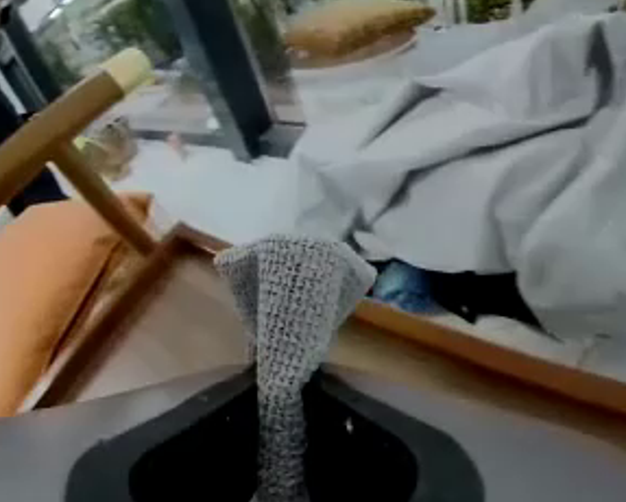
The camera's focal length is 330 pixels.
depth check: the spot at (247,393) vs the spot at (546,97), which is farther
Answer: The spot at (546,97)
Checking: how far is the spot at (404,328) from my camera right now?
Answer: Approximately 0.155 meters
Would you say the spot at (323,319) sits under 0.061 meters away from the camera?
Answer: No
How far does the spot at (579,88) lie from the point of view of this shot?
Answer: Approximately 0.281 meters
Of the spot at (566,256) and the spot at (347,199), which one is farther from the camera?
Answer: The spot at (347,199)
